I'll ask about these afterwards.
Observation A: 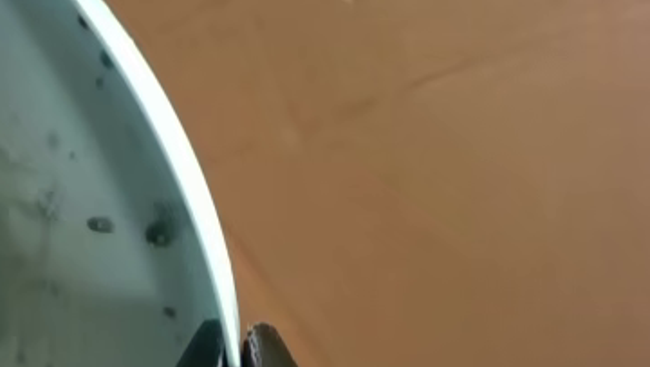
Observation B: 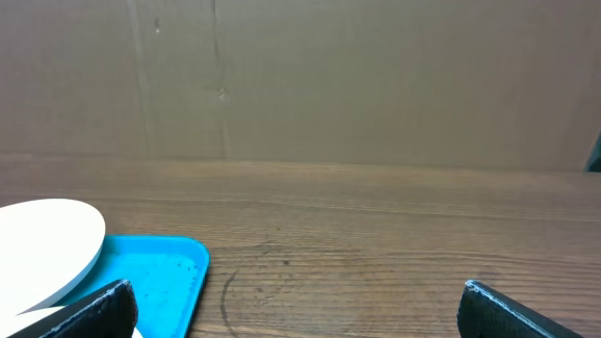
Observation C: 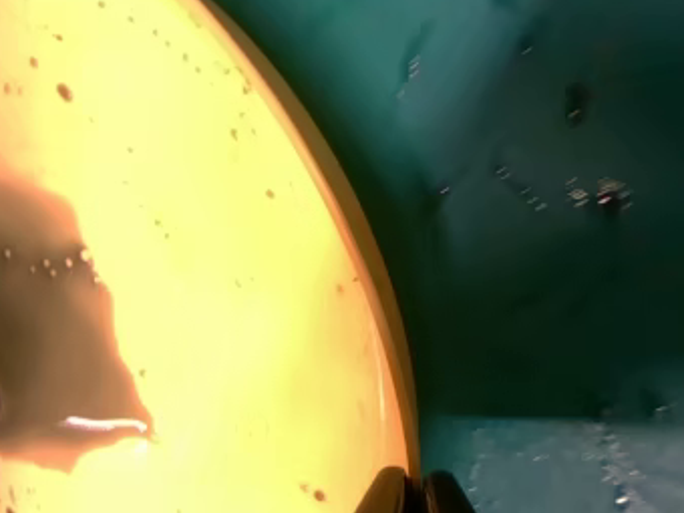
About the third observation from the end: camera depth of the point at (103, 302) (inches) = 4.1
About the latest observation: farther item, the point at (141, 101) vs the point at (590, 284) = point at (141, 101)
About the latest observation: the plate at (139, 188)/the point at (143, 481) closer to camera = plate at (139, 188)
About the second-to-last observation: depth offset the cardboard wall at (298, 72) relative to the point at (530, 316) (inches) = 19.8
